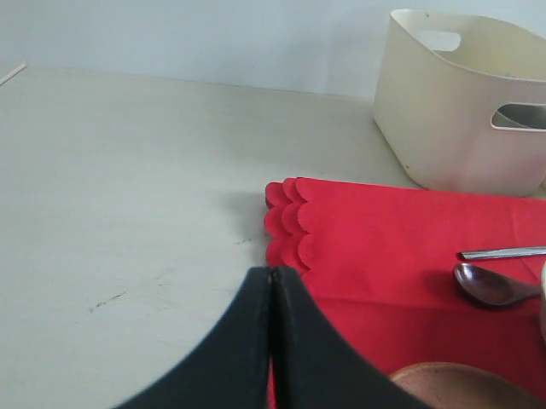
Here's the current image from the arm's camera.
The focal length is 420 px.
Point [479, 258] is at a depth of 389 mm.
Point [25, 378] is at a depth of 266 mm.
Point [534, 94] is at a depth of 385 mm.
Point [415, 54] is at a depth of 459 mm.
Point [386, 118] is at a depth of 556 mm.
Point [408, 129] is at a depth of 487 mm.
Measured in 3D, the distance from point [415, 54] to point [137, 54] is 413 mm.
